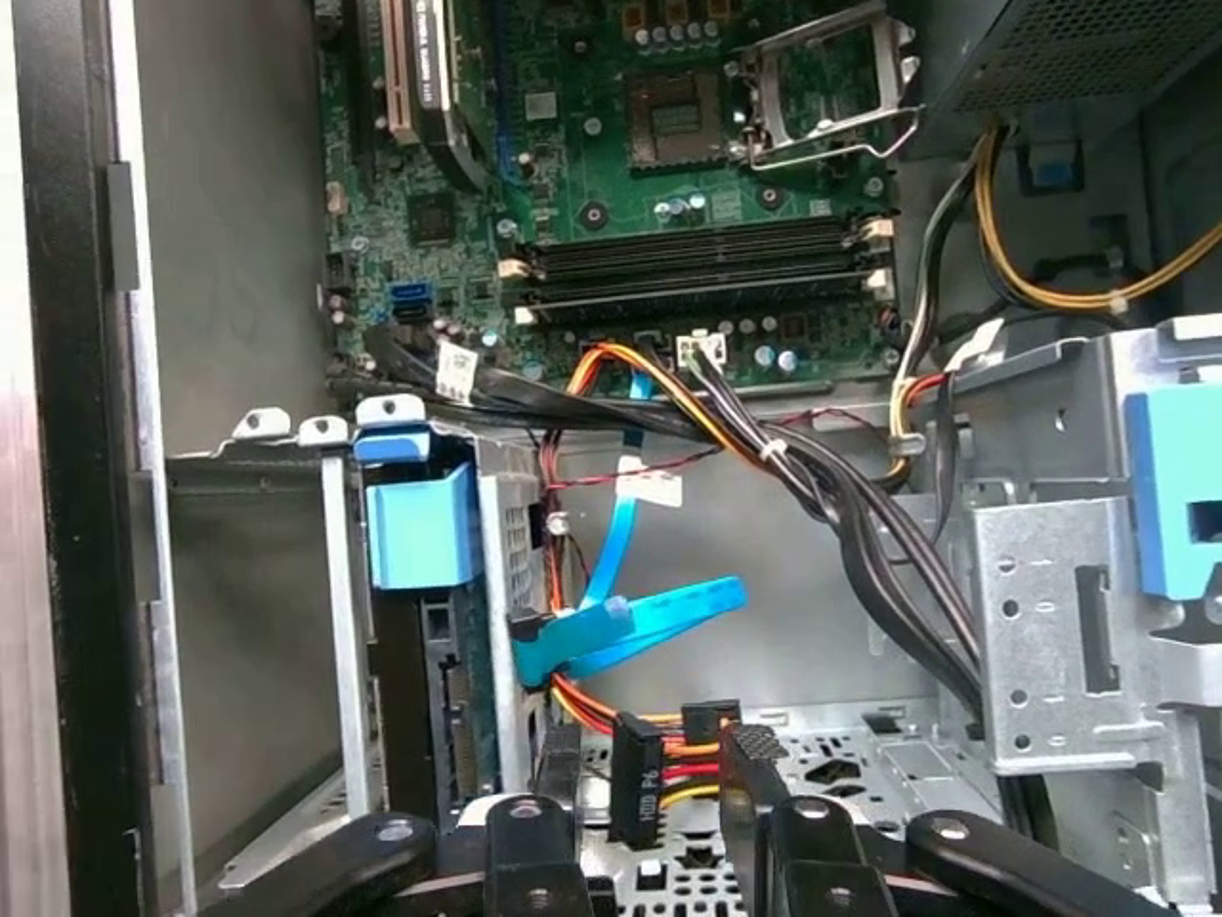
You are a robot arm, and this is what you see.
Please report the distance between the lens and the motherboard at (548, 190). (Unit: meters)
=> In camera coordinates, the motherboard at (548, 190) has a depth of 0.331m.
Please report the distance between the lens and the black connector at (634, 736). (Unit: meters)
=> In camera coordinates, the black connector at (634, 736) has a depth of 0.158m.
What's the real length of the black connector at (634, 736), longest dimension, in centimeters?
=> At its longest, the black connector at (634, 736) measures roughly 2.6cm.
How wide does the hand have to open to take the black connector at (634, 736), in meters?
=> A gripper closing on the black connector at (634, 736) needs an opening of about 0.010m.
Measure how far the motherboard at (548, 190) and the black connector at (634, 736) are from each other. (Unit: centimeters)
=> From the motherboard at (548, 190) to the black connector at (634, 736) it is 25.0cm.
